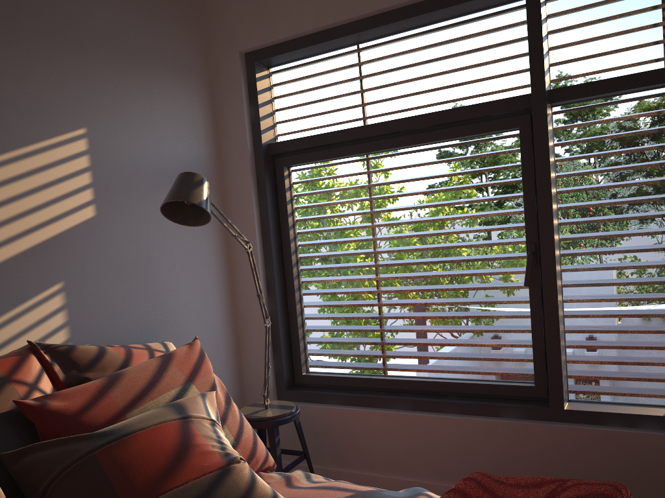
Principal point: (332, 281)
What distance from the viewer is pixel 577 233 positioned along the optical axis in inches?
99.7

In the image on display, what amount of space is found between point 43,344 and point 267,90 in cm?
186

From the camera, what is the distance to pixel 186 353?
2186mm

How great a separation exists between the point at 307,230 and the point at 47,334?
145 cm

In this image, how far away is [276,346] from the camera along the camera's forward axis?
3241 millimetres

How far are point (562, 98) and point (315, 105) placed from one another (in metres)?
1.26

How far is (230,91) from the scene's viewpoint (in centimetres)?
315

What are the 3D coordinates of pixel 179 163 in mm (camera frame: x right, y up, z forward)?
(-782, 599, 2941)

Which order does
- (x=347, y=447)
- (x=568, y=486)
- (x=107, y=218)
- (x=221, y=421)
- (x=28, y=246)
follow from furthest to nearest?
(x=347, y=447) > (x=107, y=218) > (x=28, y=246) > (x=221, y=421) > (x=568, y=486)

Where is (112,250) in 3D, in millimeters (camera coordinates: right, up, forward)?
(-980, 133, 2555)

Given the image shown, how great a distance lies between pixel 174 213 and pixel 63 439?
0.98 meters

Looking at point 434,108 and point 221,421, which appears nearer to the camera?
point 221,421

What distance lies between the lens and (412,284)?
294 cm

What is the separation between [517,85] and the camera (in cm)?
259

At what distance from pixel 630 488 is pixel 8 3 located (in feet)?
10.3

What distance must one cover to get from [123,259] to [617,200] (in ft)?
7.16

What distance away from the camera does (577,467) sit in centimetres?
247

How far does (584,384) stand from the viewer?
2.58 metres

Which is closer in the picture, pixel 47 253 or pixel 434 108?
pixel 47 253

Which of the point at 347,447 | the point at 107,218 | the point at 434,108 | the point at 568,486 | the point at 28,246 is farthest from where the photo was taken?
the point at 347,447

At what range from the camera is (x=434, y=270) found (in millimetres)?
2871

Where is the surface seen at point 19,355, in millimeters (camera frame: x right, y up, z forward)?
(-1065, -254, 1959)
